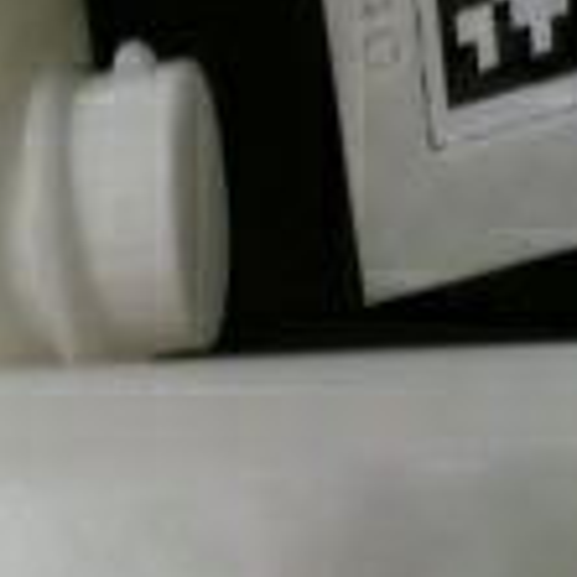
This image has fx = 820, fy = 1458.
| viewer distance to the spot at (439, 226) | 116 mm |
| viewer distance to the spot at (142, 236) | 96 mm |
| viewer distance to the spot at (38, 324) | 100 mm |
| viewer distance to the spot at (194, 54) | 131 mm |
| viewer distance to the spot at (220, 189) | 106 mm |
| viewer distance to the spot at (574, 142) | 109 mm |
